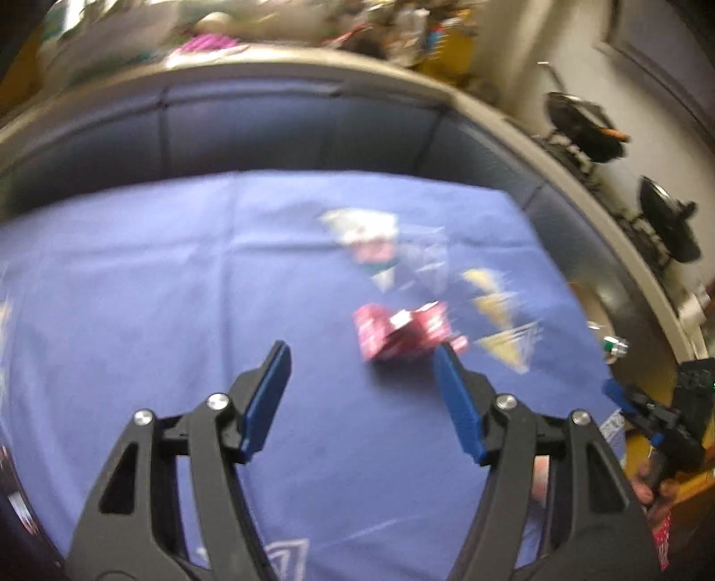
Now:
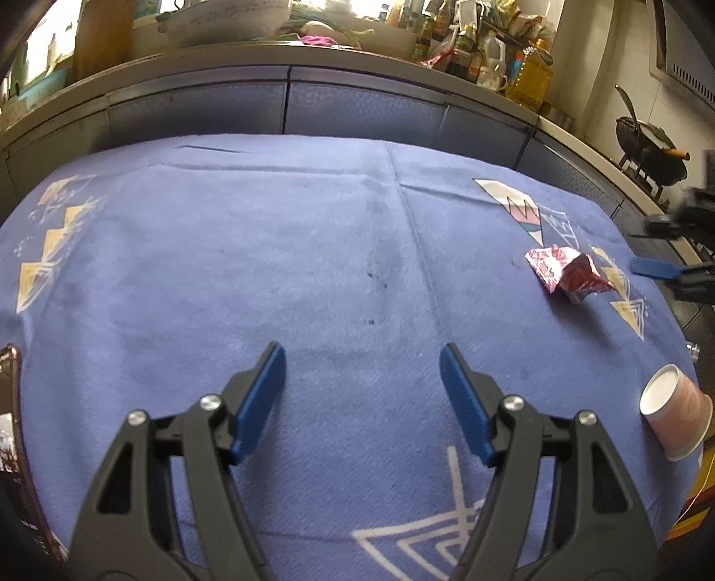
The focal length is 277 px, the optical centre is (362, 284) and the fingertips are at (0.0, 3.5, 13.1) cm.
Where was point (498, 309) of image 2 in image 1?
[295, 394]
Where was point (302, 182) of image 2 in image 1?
[140, 269]
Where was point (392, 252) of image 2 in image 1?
[200, 349]
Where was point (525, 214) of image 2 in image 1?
[373, 251]
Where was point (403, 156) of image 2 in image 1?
[247, 197]
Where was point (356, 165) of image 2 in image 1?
[192, 230]
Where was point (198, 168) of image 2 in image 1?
[71, 260]
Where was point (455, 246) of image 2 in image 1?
[261, 328]
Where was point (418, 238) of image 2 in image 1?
[223, 329]
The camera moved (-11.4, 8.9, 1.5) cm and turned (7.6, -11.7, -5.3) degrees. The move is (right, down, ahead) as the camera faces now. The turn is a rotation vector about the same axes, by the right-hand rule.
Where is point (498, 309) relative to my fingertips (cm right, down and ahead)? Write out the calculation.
In image 1: (295, 394)
Lens distortion: too large to triangulate
Estimated depth ≈ 17.4 cm
Right of the camera ≈ 9.4 cm
Down from the camera ≈ 1.8 cm
Offset = (right, down, depth) − fingertips = (9.4, 1.8, 17.4) − (0.0, 3.5, 13.1) = (9.4, -1.7, 4.3) cm
Would the fingertips close on that exact spot? no
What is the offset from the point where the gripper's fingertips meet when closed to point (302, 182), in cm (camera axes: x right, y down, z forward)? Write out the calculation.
In image 1: (140, 269)
Lens distortion: noticeable, but triangulation still works here
With the camera's turn undone = (140, 269) rotated by (-7.6, 11.7, 5.3) degrees = (222, 290)
Parallax in y = 290 − 182 = 108 px
Pixels from centre = 290 − 284 = 6 px
Depth = (focal length × move down − pixels from centre × move ahead) / parallax = (277 × 8.9 − 6 × 1.5) / 108 = (2465.3 − 9) / 108 = 2456.3 / 108 = 22.7 cm
Right of the camera ≈ -5.3 cm
Down from the camera ≈ -8.9 cm
Offset = (right, down, depth) − fingertips = (-5.3, -8.9, 22.7) − (0.0, 3.5, 13.1) = (-5.3, -12.4, 9.6) cm
Would the fingertips close on that exact spot? no
